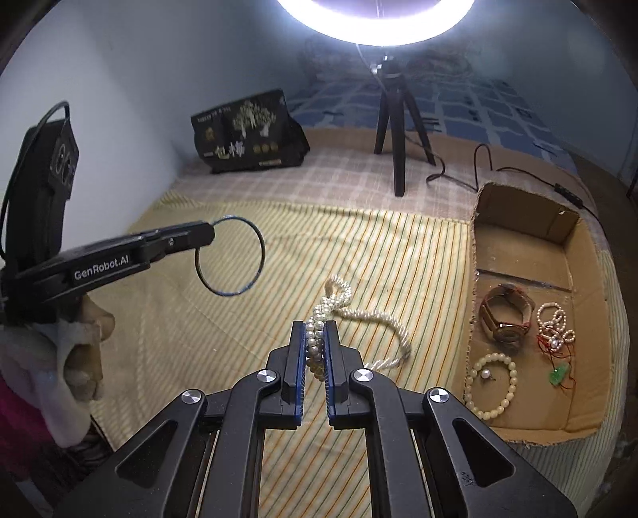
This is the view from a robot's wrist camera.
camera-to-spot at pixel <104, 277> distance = 8 cm
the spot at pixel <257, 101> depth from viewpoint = 36 cm
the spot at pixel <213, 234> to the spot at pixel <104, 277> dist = 10 cm
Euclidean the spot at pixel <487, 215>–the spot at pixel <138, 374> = 51 cm
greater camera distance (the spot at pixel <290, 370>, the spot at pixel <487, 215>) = the spot at pixel <487, 215>
